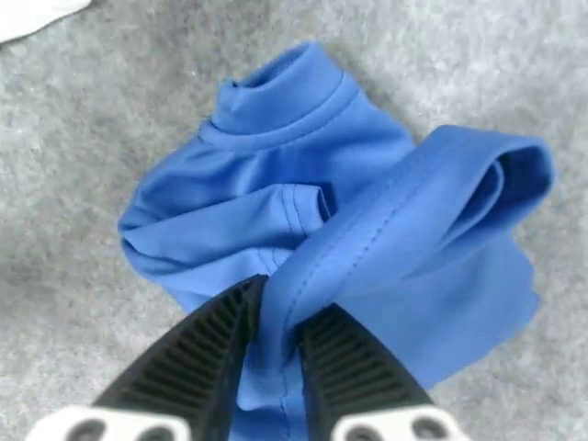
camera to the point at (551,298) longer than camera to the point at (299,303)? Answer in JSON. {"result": true}
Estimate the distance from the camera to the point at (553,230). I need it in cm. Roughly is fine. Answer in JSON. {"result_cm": 21}
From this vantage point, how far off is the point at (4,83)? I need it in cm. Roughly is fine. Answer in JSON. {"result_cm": 18}
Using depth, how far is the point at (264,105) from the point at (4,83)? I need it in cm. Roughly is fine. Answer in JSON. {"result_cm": 11}
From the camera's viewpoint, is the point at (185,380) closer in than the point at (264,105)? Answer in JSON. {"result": true}
